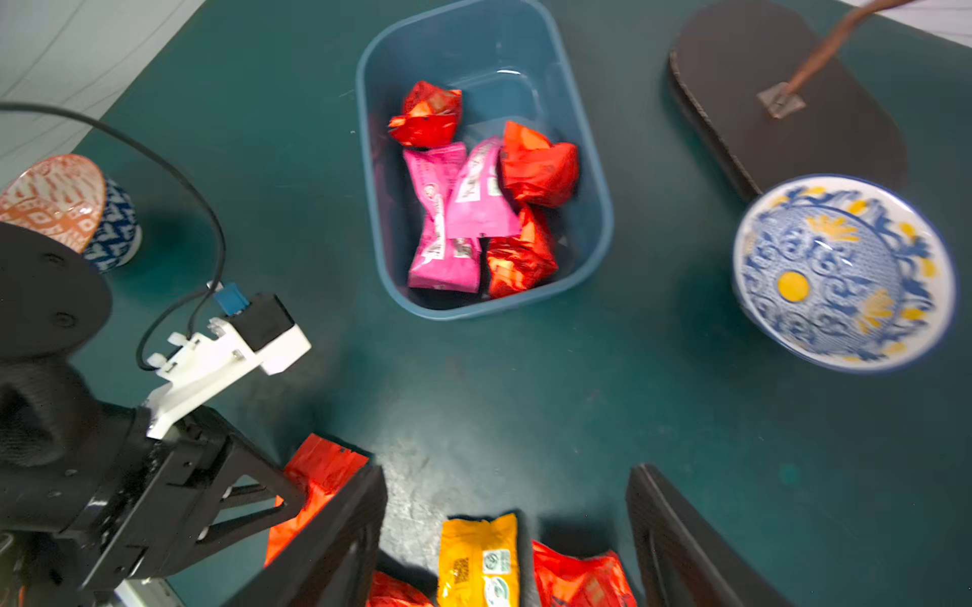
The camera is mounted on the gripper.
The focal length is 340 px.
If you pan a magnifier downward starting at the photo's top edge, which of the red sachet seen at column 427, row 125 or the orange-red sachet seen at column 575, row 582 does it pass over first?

the red sachet

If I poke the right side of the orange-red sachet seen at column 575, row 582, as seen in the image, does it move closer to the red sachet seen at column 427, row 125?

yes

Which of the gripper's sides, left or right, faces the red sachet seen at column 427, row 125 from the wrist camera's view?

left

